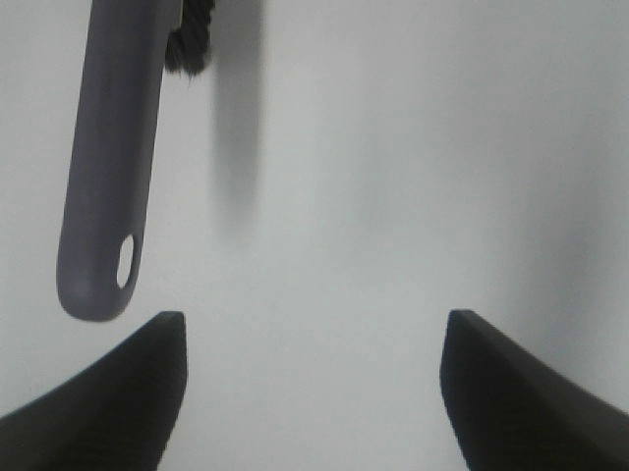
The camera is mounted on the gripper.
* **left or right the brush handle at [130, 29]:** left
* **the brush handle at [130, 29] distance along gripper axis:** 4.5 in
